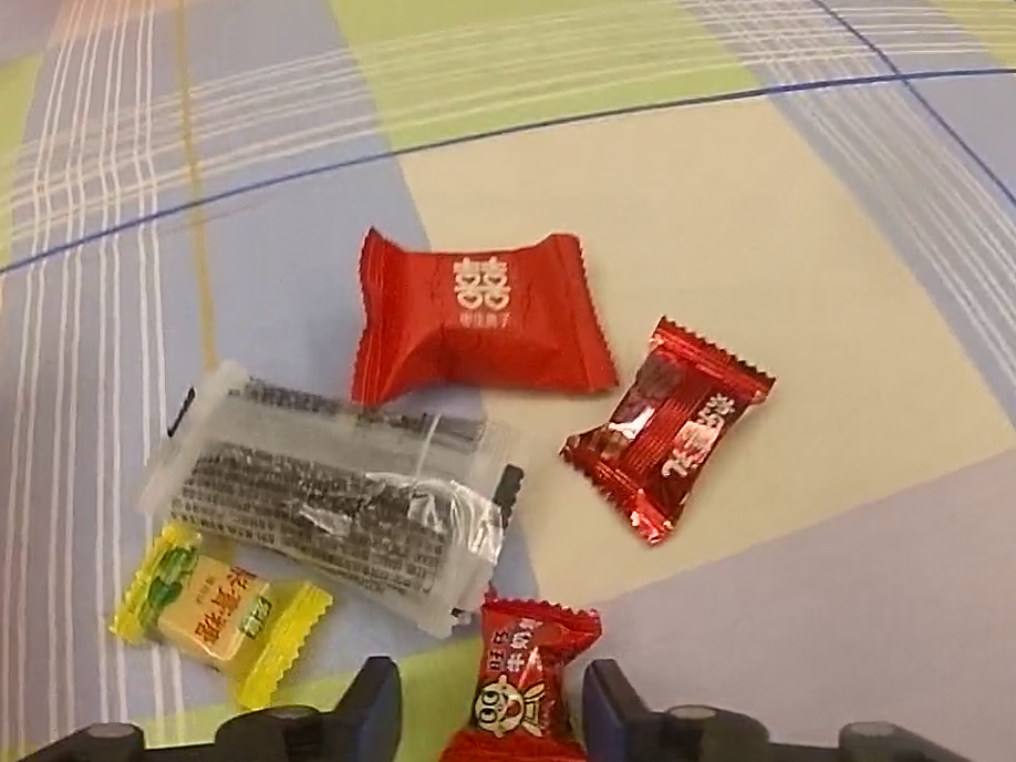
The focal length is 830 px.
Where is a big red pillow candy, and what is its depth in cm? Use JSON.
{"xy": [481, 319], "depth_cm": 20.0}
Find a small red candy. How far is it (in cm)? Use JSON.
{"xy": [521, 699], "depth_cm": 16.1}
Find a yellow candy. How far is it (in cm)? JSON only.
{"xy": [221, 610], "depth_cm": 17.5}
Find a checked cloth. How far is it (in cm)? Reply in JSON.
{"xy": [848, 239], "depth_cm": 24.4}
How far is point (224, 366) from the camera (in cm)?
20.8
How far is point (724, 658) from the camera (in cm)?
17.7
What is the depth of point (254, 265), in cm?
24.6
